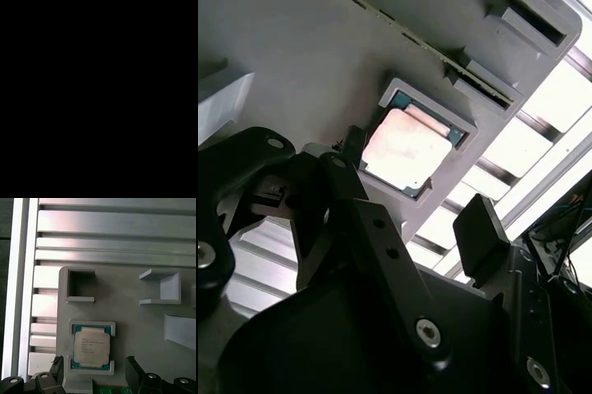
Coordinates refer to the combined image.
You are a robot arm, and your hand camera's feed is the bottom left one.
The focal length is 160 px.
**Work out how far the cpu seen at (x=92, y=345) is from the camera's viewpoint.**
It's 19.6 centimetres away.

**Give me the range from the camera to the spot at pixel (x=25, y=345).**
Its depth is about 21.3 centimetres.

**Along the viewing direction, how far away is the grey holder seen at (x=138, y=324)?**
21.6 centimetres.

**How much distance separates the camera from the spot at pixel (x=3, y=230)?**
It's about 105.8 centimetres away.

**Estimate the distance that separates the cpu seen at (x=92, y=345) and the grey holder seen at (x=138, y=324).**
Approximately 6.7 centimetres.

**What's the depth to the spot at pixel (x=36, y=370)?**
It's 21.1 centimetres away.

